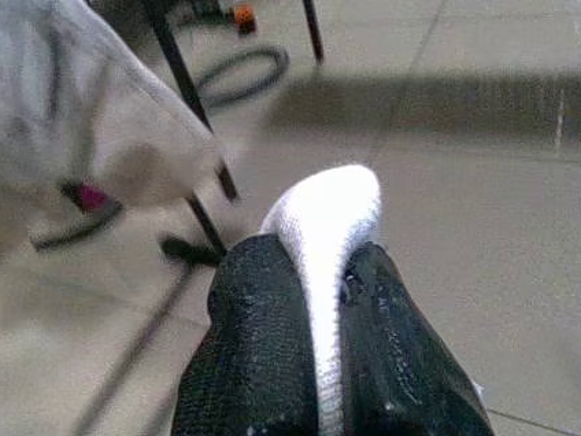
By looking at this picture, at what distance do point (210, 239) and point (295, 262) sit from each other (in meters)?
1.037

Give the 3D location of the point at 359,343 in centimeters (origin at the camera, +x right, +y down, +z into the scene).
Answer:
(0.8, 1.5, 6.5)

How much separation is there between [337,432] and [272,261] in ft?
0.077

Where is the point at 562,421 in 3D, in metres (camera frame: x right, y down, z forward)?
(0.385, 0.289, 0.805)

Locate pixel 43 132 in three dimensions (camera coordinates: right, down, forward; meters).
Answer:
(-0.291, -0.100, 0.635)

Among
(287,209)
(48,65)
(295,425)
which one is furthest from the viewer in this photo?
(48,65)

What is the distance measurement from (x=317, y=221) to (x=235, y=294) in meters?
0.017

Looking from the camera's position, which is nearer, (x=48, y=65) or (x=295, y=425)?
(x=295, y=425)

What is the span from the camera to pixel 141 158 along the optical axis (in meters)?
0.753

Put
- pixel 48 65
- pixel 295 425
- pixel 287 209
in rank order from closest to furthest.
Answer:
pixel 295 425
pixel 287 209
pixel 48 65

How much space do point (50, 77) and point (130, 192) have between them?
0.236 metres

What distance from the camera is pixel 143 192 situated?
0.814 m

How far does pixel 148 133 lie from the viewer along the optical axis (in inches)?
28.28

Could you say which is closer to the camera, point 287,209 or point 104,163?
point 287,209

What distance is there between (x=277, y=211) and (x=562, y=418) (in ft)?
2.844

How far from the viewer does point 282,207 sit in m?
0.085

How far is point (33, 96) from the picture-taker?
60.4 cm

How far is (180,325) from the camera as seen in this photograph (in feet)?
3.462

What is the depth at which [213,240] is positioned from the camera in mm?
1102

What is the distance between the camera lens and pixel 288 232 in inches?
3.06

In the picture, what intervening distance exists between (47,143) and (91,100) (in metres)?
0.073

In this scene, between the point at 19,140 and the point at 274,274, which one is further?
the point at 19,140

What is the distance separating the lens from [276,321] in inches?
2.63
